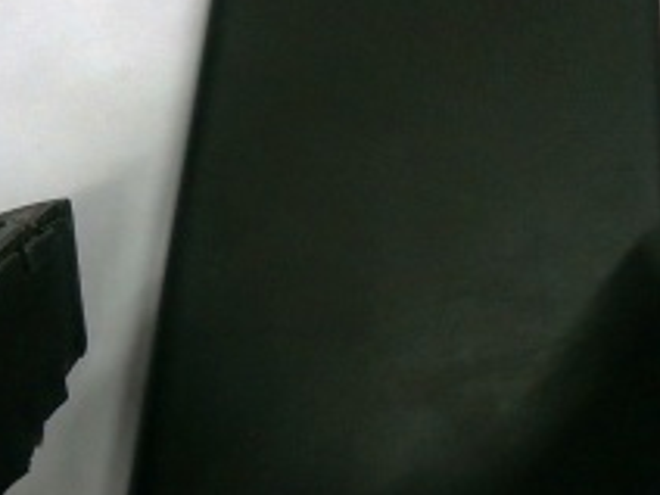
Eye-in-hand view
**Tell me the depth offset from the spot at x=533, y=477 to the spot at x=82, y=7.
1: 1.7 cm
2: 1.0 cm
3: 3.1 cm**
3: 3.1 cm

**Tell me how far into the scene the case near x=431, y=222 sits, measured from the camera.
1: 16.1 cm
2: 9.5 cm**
2: 9.5 cm

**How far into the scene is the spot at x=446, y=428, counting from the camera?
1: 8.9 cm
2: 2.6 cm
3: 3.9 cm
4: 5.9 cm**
1: 8.9 cm

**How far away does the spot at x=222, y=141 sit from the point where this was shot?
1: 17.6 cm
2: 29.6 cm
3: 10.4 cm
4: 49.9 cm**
3: 10.4 cm

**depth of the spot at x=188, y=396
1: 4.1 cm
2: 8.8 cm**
2: 8.8 cm

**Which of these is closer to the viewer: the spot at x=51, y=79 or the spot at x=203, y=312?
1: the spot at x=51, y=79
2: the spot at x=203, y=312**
2: the spot at x=203, y=312

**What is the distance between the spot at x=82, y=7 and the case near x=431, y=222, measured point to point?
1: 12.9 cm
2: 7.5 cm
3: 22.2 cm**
2: 7.5 cm

